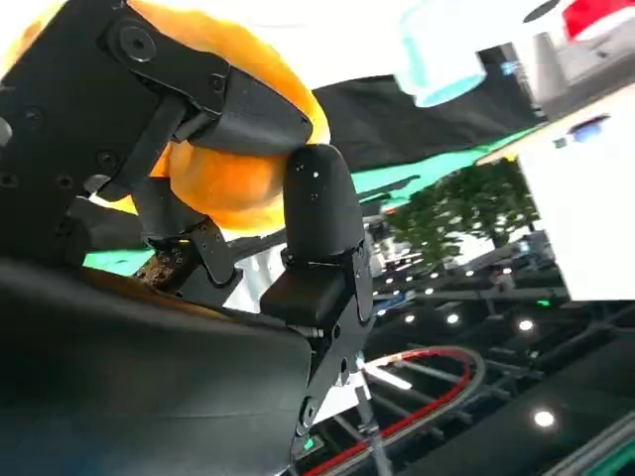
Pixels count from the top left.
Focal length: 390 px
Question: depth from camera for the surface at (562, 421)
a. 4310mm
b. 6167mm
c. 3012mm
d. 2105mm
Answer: c. 3012mm

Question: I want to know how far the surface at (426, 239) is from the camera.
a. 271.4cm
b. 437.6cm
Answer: b. 437.6cm

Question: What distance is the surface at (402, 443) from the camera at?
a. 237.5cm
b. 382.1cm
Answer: b. 382.1cm

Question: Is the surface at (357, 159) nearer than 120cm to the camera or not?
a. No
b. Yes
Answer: b. Yes

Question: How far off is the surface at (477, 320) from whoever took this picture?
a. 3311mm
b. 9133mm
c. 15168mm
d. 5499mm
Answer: d. 5499mm

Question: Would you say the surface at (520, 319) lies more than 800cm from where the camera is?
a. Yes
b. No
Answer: b. No

